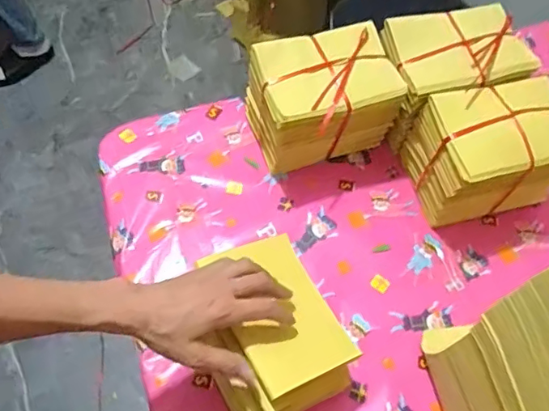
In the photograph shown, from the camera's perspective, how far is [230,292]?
1.629 feet

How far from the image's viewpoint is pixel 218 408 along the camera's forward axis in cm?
59.9

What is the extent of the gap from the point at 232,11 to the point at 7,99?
76.8cm

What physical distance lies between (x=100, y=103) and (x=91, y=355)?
2.543ft

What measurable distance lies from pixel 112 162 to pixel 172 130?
93 millimetres

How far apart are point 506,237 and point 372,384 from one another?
0.27 meters

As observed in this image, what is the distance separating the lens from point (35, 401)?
1.30 meters

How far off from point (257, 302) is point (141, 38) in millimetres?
1535

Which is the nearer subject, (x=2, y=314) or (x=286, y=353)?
(x=2, y=314)

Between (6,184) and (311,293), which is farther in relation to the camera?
(6,184)

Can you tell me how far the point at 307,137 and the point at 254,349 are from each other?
0.28 m

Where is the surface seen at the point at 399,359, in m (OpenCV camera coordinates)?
(0.145, 0.178, 0.634)

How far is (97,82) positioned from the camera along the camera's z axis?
5.860 feet

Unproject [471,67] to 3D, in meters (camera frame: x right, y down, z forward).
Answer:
(0.239, -0.167, 0.664)

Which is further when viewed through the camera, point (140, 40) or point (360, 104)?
point (140, 40)

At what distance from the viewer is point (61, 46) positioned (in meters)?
1.76

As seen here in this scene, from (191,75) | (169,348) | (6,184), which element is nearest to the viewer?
(169,348)

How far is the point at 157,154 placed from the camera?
2.455 feet

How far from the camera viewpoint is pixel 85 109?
1679mm

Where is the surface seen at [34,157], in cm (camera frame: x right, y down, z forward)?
(-70.0, -14.1, 160.0)

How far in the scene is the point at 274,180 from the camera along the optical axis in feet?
2.42

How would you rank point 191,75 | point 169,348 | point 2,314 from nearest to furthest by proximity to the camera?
point 2,314, point 169,348, point 191,75

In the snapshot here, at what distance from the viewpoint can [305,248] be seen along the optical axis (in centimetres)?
69.7
